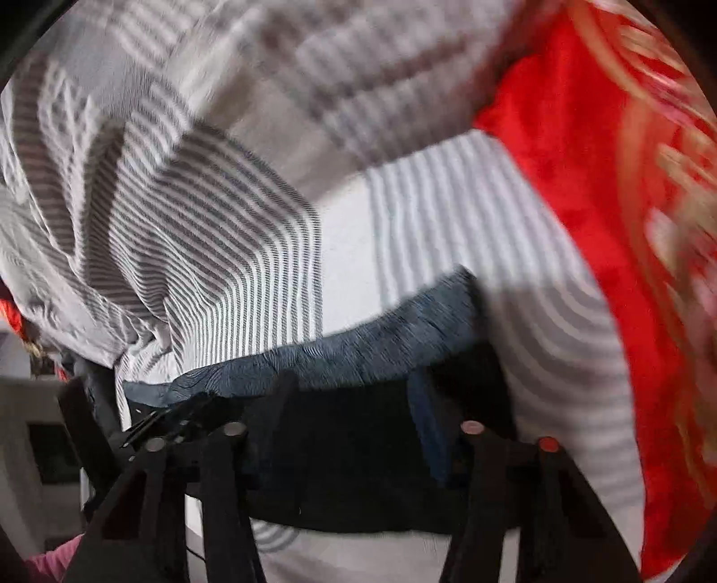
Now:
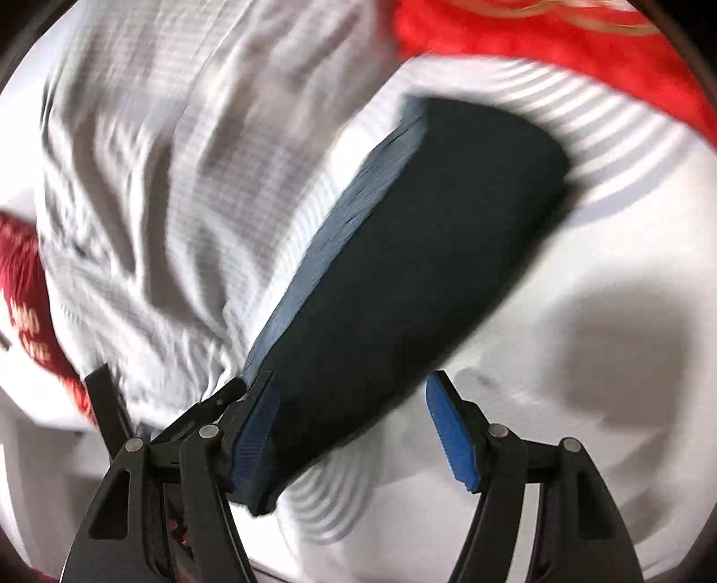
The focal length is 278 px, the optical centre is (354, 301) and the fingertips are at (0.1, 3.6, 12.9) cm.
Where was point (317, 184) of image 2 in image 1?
[298, 226]
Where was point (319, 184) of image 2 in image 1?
[301, 227]
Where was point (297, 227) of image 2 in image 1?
[261, 261]
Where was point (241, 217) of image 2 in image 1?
[199, 237]
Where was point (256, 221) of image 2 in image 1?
[215, 244]
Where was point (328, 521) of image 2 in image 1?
[263, 536]
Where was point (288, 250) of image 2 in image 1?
[247, 278]
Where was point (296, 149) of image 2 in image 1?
[286, 185]
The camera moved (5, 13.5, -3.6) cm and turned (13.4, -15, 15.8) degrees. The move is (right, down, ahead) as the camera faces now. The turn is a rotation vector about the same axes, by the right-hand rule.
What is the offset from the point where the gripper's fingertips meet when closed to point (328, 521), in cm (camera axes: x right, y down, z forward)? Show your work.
Same point in image 1: (263, 536)
Lens distortion: too large to triangulate
Depth by eye: about 19.9 cm
Right of the camera: about -2.5 cm
Down from the camera: about 20.7 cm
From the fingertips = (right, down, depth) - fingertips = (-2.5, 20.7, 19.9) - (0.1, 3.6, 12.9) = (-2.6, 17.1, 7.0) cm
Between the fingers? no
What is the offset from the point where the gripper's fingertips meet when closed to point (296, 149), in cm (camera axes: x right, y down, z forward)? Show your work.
Same point in image 1: (286, 185)
Lens distortion: too large to triangulate
Depth by eye: about 27.1 cm
Right of the camera: about -6.5 cm
Down from the camera: about -16.9 cm
From the fingertips = (right, down, depth) - fingertips = (-6.5, -16.9, 27.1) - (0.1, 3.6, 12.9) = (-6.6, -20.5, 14.2) cm
Between the fingers? no
